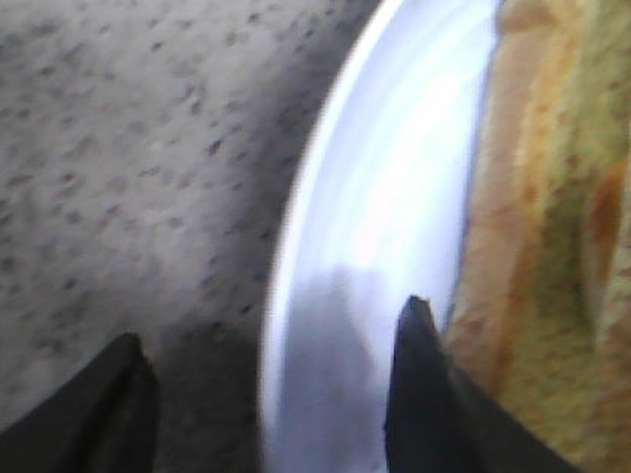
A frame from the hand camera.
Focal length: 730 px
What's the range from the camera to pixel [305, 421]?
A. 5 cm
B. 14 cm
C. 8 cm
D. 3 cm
B. 14 cm

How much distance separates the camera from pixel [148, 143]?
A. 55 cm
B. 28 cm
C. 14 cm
C. 14 cm

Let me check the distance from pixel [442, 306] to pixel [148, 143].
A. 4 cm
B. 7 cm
B. 7 cm

